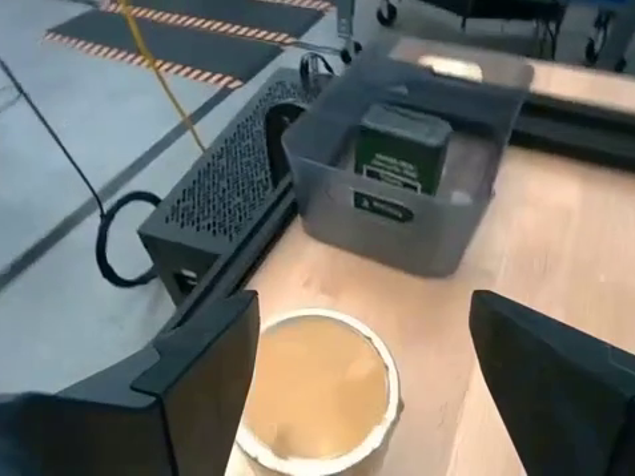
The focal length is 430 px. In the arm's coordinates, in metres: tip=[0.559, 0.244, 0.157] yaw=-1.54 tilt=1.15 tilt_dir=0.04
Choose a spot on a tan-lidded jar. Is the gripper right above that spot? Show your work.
Tan-lidded jar: pixel (317, 388)
Going straight down, the gripper lands at: (358, 407)
Error right in the picture ≈ -0.014 m
Error up in the picture ≈ 0.008 m
Picture right, in the arm's axes = (cos(yaw), sin(yaw)) = (cos(-1.54), sin(-1.54)) = (0.031, -1.000)
Picture up, in the arm's axes = (-sin(yaw), cos(yaw)) = (1.000, 0.031)
Move = error right × picture right + error up × picture up = -0.014 × (0.031, -1.000) + 0.008 × (1.000, 0.031) = (0.008, 0.014) m
Goal = tip + move = (0.559, 0.244) + (0.008, 0.014) = (0.567, 0.258) m
Length of the move = √(0.008² + 0.014²) = 0.016 m
Lined up (within 0.02 m)? 0.016 < 0.02, so yes
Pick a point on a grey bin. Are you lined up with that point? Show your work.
Grey bin: pixel (406, 197)
Going straight down, the gripper lands at: (358, 407)
Error right in the picture ≈ 0.037 m
Error up in the picture ≈ 0.134 m
Picture right, in the arm's axes = (cos(yaw), sin(yaw)) = (cos(-1.54), sin(-1.54)) = (0.031, -1.000)
Picture up, in the arm's axes = (-sin(yaw), cos(yaw)) = (1.000, 0.031)
Move = error right × picture right + error up × picture up = 0.037 × (0.031, -1.000) + 0.134 × (1.000, 0.031) = (0.135, -0.033) m
Goal = tip + move = (0.559, 0.244) + (0.135, -0.033) = (0.694, 0.211) m
Length of the move = √(0.135² + (-0.033)²) = 0.139 m
Lined up (within 0.02 m)? 0.139 ≥ 0.02, so no
